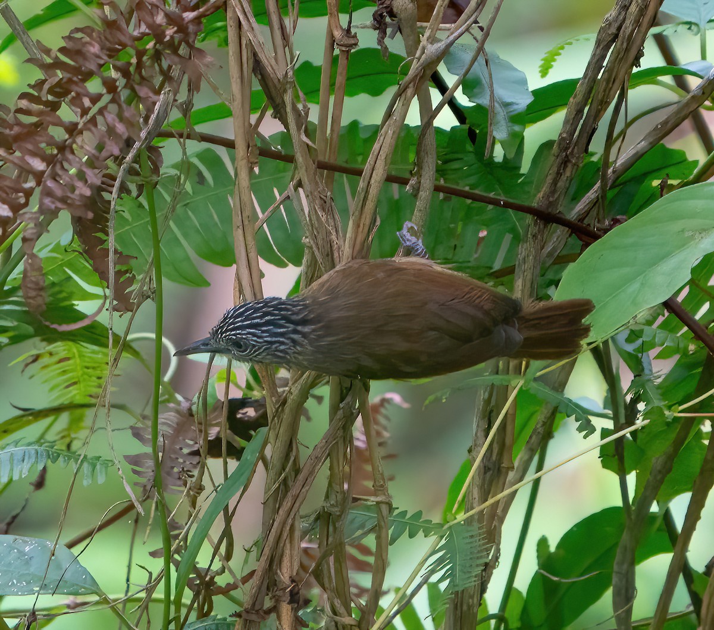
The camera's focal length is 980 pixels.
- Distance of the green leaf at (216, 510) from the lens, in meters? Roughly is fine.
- about 0.34 m
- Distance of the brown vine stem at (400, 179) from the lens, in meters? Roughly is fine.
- about 0.44 m
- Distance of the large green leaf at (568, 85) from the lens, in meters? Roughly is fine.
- about 0.44 m
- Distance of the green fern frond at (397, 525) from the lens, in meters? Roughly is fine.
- about 0.39 m
